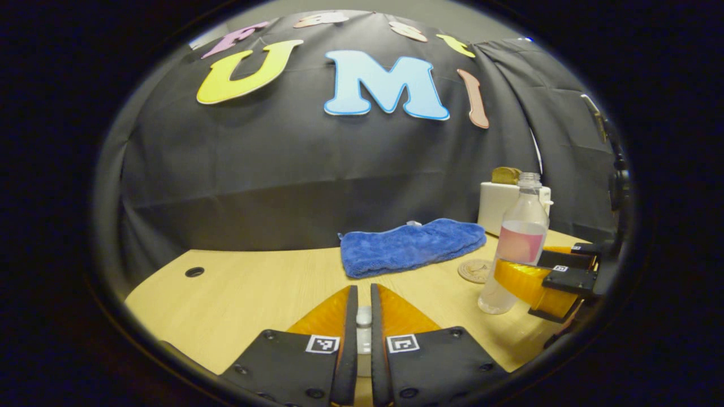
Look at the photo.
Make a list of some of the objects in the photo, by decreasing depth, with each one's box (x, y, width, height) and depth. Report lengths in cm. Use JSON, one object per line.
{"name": "brown letter I", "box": [457, 69, 32, 60], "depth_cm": 49.7}
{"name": "white toaster", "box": [477, 182, 76, 54], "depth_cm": 42.8}
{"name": "blue letter M", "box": [324, 50, 126, 70], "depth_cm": 39.7}
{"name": "blue towel", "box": [340, 218, 146, 60], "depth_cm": 39.3}
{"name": "bread slice", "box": [492, 167, 30, 18], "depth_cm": 38.1}
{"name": "round wooden coaster", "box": [458, 259, 34, 25], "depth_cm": 28.3}

